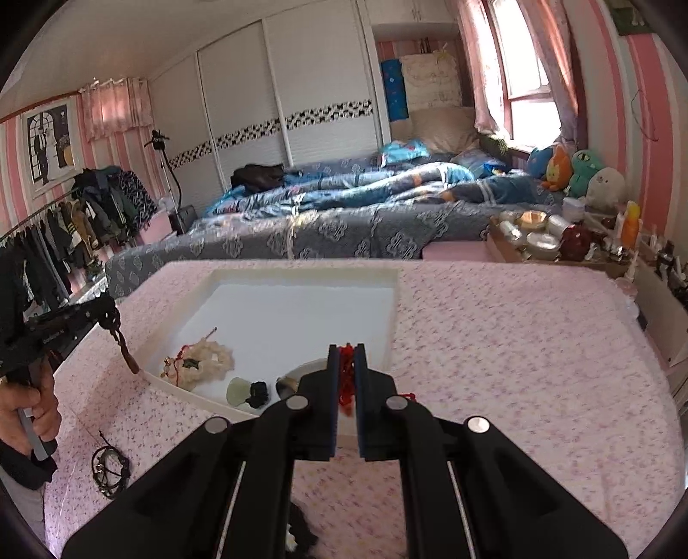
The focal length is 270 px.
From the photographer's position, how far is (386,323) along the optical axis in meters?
0.321

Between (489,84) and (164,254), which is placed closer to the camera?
(164,254)

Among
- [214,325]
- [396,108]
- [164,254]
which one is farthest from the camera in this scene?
[396,108]

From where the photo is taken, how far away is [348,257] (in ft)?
2.474

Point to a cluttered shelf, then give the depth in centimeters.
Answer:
[559, 241], 39.9 centimeters

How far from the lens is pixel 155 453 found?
185 mm

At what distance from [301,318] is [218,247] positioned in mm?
630

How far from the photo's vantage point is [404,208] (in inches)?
28.71

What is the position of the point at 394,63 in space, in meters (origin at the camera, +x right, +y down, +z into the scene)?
(0.496, -2.210, 1.956)

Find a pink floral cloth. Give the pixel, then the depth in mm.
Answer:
[516, 344], 252 mm

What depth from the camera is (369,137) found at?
2.301m

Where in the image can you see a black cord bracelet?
(110,471)

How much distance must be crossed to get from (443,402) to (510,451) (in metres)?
0.186

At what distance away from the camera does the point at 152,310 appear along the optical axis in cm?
43.1

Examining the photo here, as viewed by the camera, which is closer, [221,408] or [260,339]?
[221,408]

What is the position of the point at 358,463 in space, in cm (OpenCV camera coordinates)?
(1.1, 15.0, 18.3)

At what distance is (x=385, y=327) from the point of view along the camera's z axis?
31.5 cm

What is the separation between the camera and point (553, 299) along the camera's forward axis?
292 mm

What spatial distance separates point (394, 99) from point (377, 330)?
8.854ft

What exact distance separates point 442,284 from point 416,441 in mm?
333
